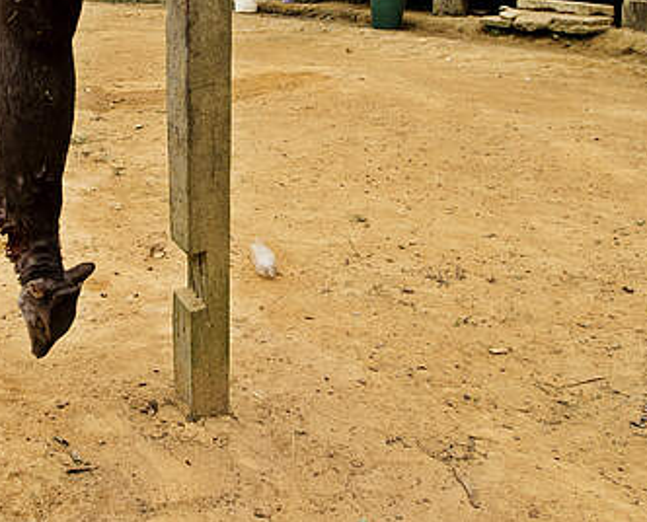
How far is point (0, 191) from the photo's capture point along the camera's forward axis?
199 cm

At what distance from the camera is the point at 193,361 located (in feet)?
8.66

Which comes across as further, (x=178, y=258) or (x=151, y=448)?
(x=178, y=258)

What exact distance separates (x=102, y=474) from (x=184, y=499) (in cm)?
25

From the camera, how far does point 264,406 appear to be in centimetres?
288

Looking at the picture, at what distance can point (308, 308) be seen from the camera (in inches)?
141

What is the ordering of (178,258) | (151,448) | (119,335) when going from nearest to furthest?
(151,448) < (119,335) < (178,258)

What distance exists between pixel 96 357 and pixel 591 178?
3296 mm

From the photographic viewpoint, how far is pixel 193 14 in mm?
2287

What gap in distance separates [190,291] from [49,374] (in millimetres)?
657

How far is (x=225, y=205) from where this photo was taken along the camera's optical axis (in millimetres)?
2595

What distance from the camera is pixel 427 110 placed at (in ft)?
21.3

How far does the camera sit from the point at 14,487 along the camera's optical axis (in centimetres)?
230

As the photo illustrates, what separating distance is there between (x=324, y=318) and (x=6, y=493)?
1.57m

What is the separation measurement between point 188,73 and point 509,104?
4787 mm

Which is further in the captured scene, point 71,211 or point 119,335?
point 71,211

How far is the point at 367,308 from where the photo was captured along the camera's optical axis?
3.61 meters

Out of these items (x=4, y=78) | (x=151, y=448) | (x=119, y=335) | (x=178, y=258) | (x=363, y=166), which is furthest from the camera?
(x=363, y=166)

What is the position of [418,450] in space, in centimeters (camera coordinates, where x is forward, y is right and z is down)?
(275, 27, 57)

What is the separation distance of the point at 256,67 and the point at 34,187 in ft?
20.3

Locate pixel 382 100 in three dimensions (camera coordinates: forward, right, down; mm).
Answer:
(6732, 466, -1298)

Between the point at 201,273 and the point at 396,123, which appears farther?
the point at 396,123

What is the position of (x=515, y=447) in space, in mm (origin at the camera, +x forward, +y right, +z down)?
(2824, 569, 556)
